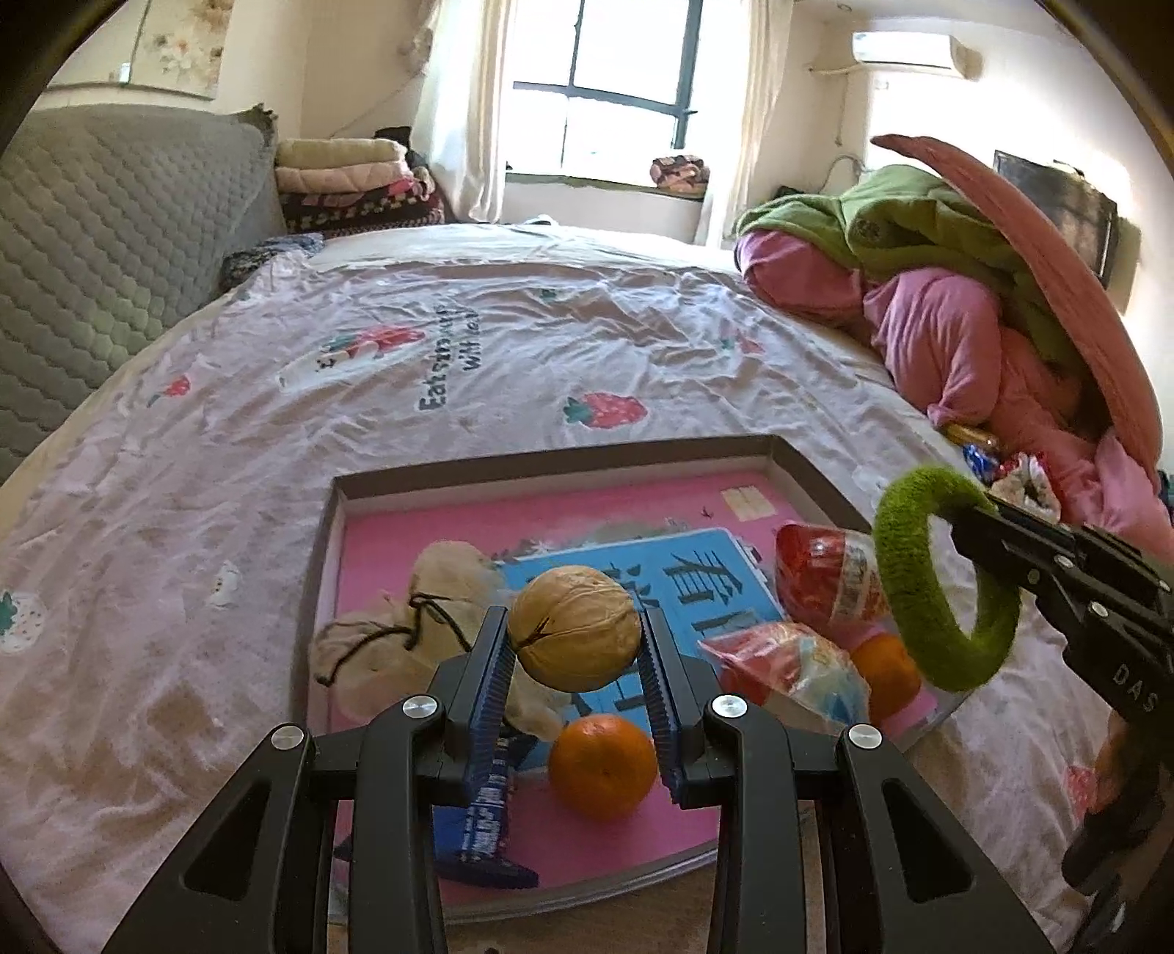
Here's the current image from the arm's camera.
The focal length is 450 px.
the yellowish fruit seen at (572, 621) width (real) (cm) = 3
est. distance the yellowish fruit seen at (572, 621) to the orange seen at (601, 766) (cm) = 7
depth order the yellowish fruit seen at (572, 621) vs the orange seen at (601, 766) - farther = orange
